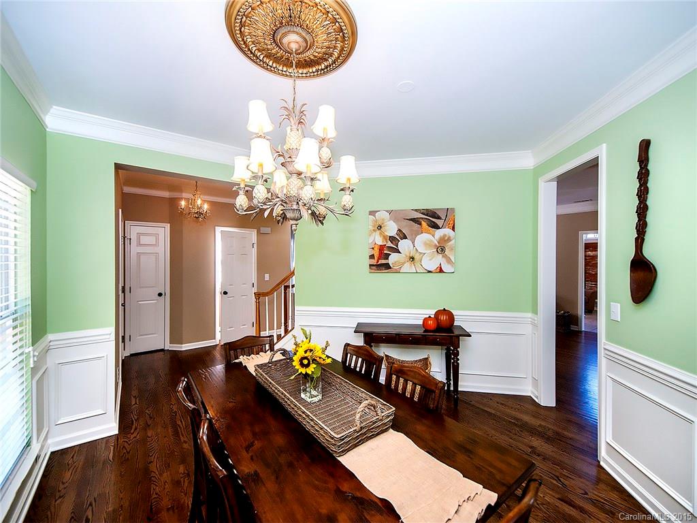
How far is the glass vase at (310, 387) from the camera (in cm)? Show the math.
Edge pixels: (311, 374), (311, 404)
Actual span ≈ 16.2 cm
Apparent span = 404 - 374 = 30 px
Focal length ≈ 280 px
Distance = focal length × actual span / apparent span = 280 × 16.2 / 30 = 151.2 cm
